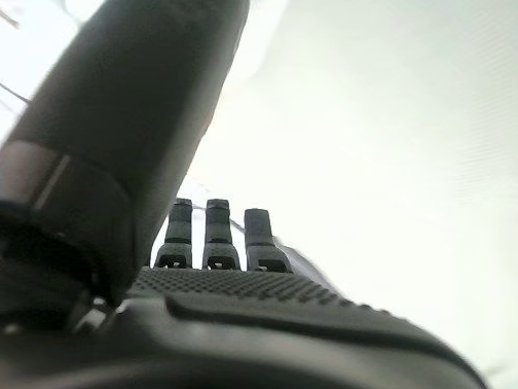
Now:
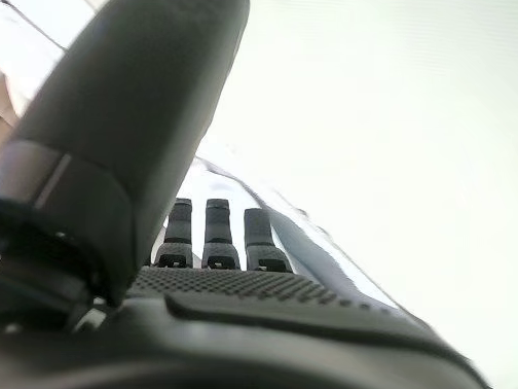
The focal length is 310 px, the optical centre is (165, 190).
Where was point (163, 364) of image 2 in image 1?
on the gripper
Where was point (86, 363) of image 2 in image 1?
on the gripper
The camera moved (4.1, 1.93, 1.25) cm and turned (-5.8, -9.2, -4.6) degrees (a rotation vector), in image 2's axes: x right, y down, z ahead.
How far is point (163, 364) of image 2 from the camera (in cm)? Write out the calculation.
Match in image 1: it moves with the camera, so can't triangulate
Depth ≈ 4.8 cm
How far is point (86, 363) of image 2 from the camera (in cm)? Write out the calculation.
Match in image 1: it moves with the camera, so can't triangulate
Depth ≈ 4.8 cm
